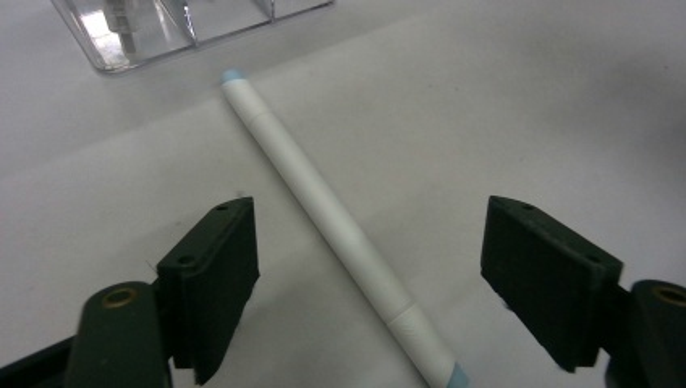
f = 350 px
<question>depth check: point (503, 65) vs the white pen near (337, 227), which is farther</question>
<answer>point (503, 65)</answer>
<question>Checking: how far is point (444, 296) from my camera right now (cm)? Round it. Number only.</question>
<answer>13</answer>
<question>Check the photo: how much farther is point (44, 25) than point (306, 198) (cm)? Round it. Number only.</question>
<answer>3</answer>
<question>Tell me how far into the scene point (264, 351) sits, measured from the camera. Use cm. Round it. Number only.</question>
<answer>11</answer>
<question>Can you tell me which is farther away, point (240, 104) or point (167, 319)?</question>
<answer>point (240, 104)</answer>
